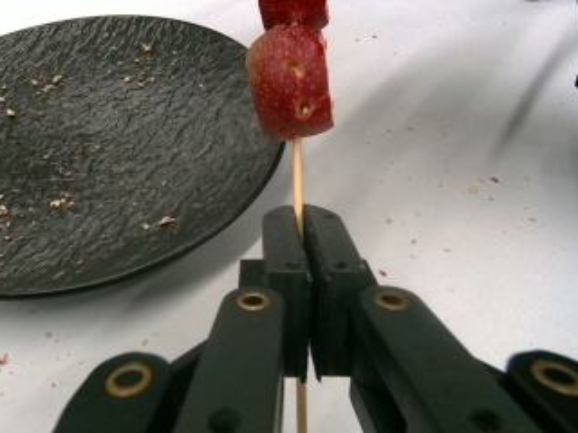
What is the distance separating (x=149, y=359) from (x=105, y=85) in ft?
0.71

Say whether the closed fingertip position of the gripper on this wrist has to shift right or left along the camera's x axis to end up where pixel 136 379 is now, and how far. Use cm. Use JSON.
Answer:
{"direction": "left", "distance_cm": 2.3}

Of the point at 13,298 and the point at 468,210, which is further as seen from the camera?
the point at 468,210

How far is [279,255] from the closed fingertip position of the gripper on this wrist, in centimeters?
3.0

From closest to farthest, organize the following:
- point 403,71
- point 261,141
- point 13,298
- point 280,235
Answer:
point 280,235 < point 13,298 < point 261,141 < point 403,71

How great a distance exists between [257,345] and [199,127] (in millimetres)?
170

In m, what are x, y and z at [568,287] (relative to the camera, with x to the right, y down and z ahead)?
(0.120, 0.031, 0.178)

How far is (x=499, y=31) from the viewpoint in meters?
0.32

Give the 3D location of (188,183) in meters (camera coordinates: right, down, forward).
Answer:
(-0.048, -0.016, 0.182)

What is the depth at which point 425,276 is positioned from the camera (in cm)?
17.6

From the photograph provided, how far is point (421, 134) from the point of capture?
0.775 ft

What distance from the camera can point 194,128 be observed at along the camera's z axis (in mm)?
209

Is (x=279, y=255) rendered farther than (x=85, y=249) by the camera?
No

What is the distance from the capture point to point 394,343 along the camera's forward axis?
0.06 meters

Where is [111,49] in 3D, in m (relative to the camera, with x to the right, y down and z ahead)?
(-0.116, -0.109, 0.245)

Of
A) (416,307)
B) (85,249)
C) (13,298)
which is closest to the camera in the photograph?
(416,307)

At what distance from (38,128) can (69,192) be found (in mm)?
54

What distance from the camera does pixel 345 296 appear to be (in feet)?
0.26

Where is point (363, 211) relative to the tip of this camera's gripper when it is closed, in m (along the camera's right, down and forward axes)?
(0.036, -0.010, 0.083)

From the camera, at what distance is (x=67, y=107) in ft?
0.70

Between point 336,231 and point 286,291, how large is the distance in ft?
0.07

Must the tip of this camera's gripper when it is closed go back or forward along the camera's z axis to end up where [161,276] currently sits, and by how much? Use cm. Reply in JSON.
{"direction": "forward", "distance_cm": 5.1}

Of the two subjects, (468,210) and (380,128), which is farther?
(380,128)

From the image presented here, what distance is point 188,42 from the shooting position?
248 mm

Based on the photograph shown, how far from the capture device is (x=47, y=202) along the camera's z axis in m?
0.17

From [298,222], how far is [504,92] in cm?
23.0

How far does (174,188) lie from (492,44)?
26.7 centimetres
